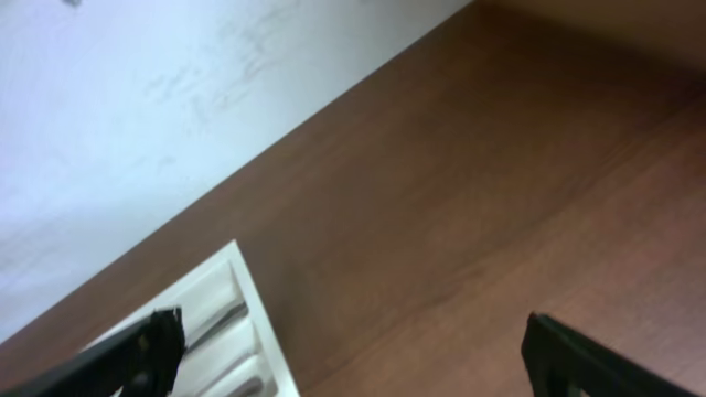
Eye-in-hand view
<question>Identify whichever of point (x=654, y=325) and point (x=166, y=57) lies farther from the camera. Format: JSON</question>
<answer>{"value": "point (x=166, y=57)"}</answer>
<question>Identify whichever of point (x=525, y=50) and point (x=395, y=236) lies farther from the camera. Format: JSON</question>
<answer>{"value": "point (x=525, y=50)"}</answer>
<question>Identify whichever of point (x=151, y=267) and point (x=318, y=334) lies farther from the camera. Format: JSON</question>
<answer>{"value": "point (x=151, y=267)"}</answer>
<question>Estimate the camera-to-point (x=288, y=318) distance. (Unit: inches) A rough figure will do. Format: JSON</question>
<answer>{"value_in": 19}</answer>
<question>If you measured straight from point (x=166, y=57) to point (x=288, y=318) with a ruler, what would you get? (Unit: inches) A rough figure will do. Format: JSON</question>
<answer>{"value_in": 16}</answer>
